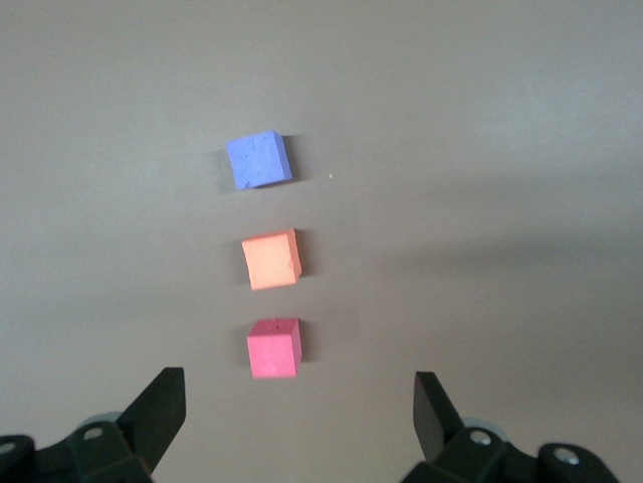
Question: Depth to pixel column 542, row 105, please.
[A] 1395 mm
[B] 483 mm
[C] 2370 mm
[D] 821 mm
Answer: B

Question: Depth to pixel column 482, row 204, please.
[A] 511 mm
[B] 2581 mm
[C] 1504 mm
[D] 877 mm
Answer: A

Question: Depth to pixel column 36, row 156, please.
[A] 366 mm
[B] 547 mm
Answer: B

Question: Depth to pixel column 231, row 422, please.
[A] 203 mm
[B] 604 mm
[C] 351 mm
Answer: B

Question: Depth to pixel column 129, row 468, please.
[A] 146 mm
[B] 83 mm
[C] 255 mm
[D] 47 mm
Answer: B

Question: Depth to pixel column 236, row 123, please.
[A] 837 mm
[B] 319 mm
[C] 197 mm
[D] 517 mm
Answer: D

